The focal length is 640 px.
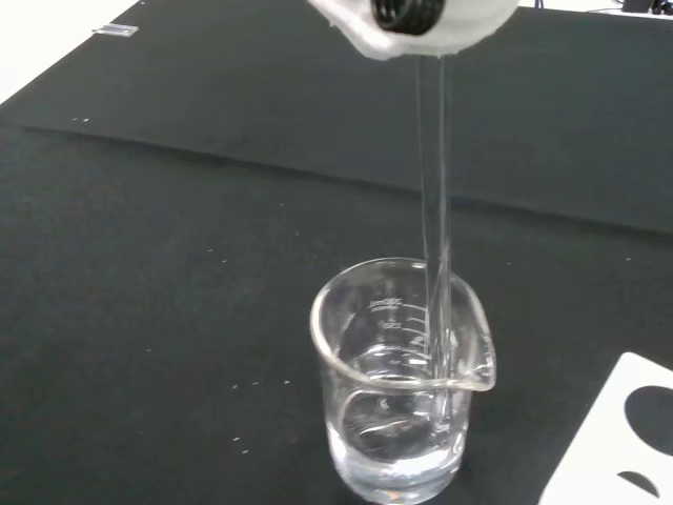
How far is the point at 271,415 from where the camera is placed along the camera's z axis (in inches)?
13.09

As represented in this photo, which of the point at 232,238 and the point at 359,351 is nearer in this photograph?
the point at 359,351

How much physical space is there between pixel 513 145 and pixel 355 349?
0.263 metres

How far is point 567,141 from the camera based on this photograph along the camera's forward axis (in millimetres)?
493

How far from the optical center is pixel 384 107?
1.778 feet

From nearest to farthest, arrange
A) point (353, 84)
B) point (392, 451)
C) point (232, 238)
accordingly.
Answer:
point (392, 451)
point (232, 238)
point (353, 84)

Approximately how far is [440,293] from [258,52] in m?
0.431

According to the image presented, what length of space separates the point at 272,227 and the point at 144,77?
25.8 centimetres

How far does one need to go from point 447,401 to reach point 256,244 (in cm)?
20.8

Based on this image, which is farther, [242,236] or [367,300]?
[242,236]

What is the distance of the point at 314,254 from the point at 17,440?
19.6cm

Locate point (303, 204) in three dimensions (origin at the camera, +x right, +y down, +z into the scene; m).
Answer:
(-0.026, -0.035, 0.455)

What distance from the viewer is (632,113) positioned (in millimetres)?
516

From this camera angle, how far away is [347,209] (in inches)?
17.64

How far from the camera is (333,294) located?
0.872 feet

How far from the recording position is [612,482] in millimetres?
221

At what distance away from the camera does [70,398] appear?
13.66 inches

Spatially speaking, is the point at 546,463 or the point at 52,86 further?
the point at 52,86

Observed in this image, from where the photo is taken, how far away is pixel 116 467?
316 mm

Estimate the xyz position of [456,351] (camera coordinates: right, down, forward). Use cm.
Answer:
(5.1, 4.3, 27.8)

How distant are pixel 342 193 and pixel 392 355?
183 millimetres

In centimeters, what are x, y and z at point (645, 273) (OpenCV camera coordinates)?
(18.4, 1.2, 39.0)

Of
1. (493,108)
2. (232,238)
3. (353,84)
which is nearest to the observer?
(232,238)
